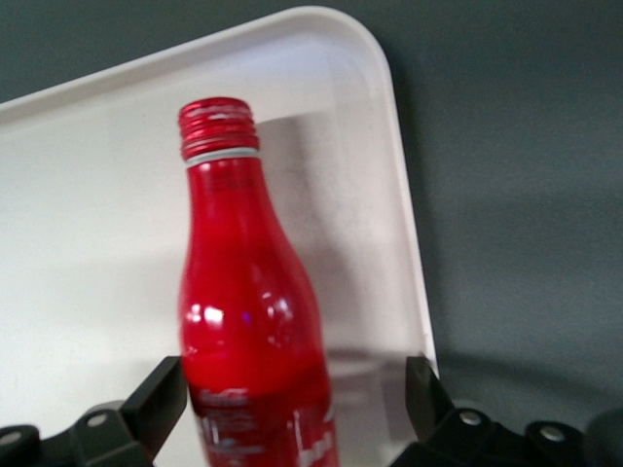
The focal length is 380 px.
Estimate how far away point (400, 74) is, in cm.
15.3
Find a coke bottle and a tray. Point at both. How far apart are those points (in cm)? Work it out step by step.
Coke bottle: pixel (254, 364), depth ≈ 12.3 cm
Tray: pixel (93, 198), depth ≈ 19.3 cm
Difference in the image plane ≈ 11.3 cm
Depth difference = 19.3 − 12.3 = 7.0 cm
Total distance = √(difference in the image plane² + depth difference²) = √(11.3² + 7.0²) = 13.3 cm
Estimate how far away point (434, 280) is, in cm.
15.5
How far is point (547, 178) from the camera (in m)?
0.142
